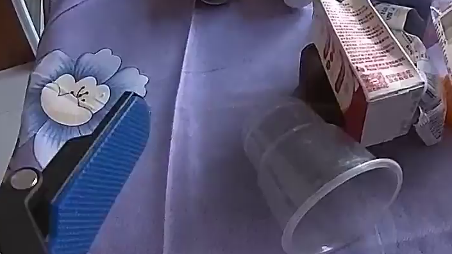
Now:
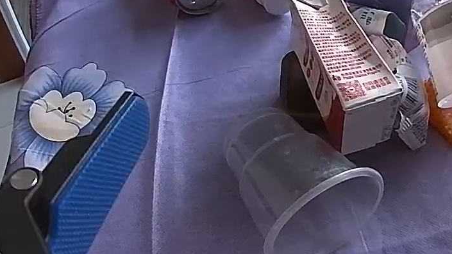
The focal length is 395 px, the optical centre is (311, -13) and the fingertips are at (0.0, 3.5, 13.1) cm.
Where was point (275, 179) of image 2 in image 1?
[293, 168]
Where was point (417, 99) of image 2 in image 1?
[436, 94]
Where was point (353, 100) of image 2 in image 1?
[376, 91]
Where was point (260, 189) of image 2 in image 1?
[278, 178]
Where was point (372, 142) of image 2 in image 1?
[390, 135]
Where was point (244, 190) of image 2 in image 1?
[262, 178]
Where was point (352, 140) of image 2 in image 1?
[372, 132]
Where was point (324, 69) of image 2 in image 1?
[346, 60]
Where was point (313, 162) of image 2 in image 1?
[334, 152]
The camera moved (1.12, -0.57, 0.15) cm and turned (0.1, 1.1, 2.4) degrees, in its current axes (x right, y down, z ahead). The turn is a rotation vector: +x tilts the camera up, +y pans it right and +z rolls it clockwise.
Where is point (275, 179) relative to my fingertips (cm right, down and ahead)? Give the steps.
Same point in image 1: (293, 168)
Lens distortion: too large to triangulate
Depth by eye ≈ 18.7 cm
Right of the camera ≈ -1.8 cm
Down from the camera ≈ 9.9 cm
Offset = (right, down, depth) − fingertips = (-1.8, 9.9, 18.7) − (0.0, 3.5, 13.1) = (-1.8, 6.4, 5.6) cm
Between the fingers? no
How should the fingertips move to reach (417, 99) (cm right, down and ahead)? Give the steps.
Same point in image 1: (436, 94)
Lens distortion: too large to triangulate
Depth by eye ≈ 25.6 cm
Right of the camera ≈ 7.3 cm
Down from the camera ≈ 7.6 cm
Offset = (right, down, depth) − fingertips = (7.3, 7.6, 25.6) − (0.0, 3.5, 13.1) = (7.3, 4.1, 12.5) cm
Between the fingers? no
